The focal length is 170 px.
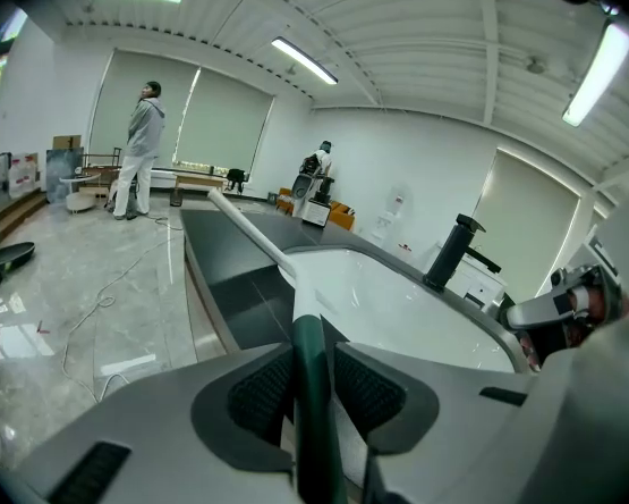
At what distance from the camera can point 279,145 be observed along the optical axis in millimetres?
3946

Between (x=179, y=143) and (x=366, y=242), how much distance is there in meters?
4.10

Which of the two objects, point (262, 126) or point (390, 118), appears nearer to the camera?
point (390, 118)

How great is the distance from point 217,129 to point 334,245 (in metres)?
4.19

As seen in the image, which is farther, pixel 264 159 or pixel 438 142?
pixel 264 159

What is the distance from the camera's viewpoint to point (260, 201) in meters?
4.36

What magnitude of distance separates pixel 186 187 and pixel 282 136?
2578 mm

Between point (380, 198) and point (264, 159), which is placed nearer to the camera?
point (380, 198)

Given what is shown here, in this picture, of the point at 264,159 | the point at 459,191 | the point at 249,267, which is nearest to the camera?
the point at 249,267

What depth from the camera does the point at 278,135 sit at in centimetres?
378.9

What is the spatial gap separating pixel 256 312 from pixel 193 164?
4272mm

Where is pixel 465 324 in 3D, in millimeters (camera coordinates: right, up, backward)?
(327, -155, -279)

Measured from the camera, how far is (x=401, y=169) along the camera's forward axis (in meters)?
2.68

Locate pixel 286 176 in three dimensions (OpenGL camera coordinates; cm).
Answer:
(-78.6, 208.2, -449.2)

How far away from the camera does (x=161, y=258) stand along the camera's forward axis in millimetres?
1185

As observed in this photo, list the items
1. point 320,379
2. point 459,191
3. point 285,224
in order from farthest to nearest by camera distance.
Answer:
point 459,191 > point 285,224 > point 320,379

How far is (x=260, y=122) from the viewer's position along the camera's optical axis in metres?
3.42

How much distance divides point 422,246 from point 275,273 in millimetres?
3014

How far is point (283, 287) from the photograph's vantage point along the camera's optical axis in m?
0.18

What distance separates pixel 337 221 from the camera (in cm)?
314.3

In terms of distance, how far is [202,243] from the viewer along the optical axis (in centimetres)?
20.4

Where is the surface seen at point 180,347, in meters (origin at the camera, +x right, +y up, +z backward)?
(-0.681, -0.478, -0.669)

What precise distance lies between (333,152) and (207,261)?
13.441ft
